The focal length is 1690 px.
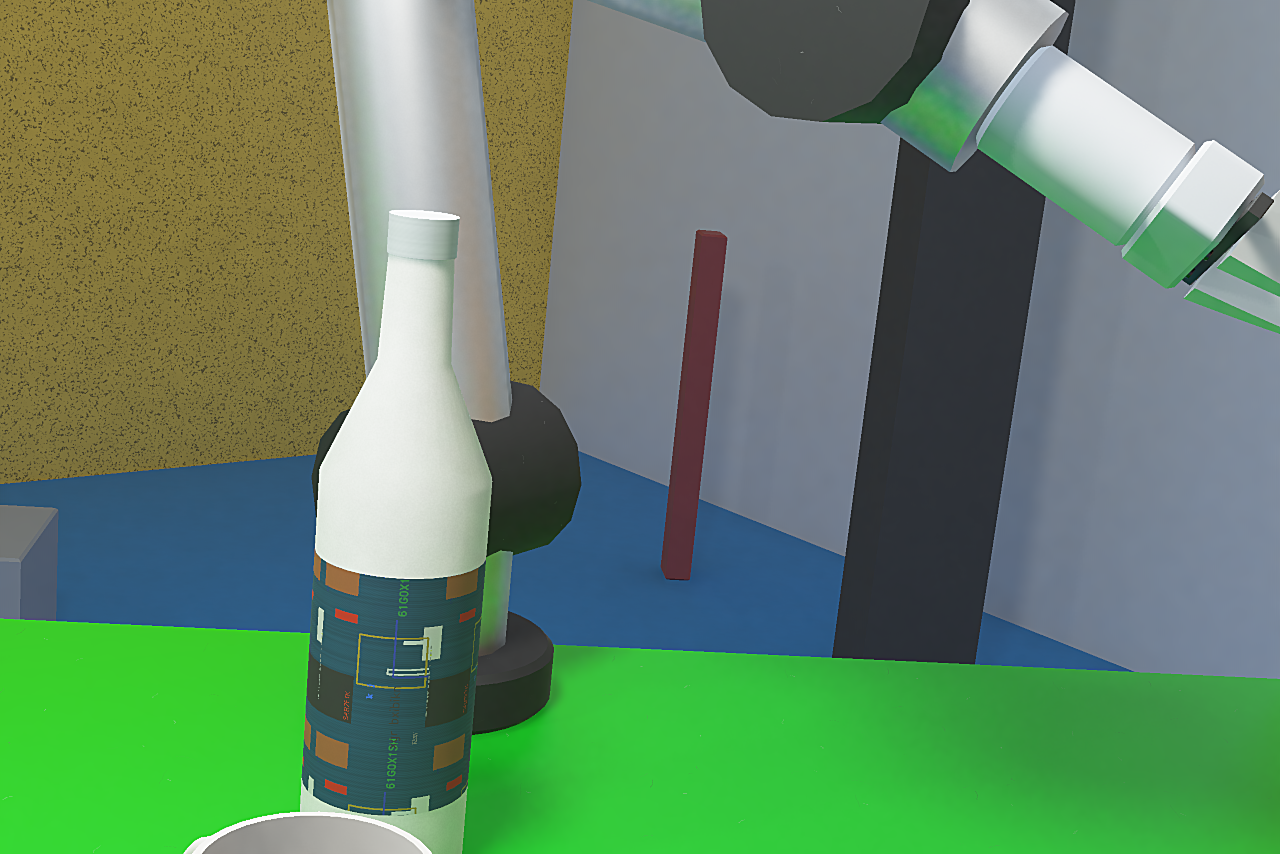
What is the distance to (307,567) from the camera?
3218 millimetres

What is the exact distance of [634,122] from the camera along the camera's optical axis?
405.8 centimetres

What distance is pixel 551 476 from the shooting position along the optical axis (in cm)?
95.9

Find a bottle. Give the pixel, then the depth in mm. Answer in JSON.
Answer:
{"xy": [400, 567], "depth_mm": 721}

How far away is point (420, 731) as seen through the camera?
742mm

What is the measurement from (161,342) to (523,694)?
9.662 ft

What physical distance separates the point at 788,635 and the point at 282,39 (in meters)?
1.736

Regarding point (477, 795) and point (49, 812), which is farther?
point (477, 795)

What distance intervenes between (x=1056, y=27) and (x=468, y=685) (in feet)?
1.244

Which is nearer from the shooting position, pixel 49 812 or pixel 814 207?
pixel 49 812

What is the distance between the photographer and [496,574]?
952 mm

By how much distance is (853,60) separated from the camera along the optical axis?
0.665 meters

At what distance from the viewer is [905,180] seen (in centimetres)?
271.2

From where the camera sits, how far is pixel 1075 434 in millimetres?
3166

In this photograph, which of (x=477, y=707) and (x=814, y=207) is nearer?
(x=477, y=707)

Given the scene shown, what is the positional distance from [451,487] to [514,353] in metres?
3.633

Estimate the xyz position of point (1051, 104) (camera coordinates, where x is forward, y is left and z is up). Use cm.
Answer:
(67.9, -16.5, 12.9)

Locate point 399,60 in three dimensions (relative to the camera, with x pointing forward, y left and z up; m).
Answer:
(0.901, 0.128, 0.195)
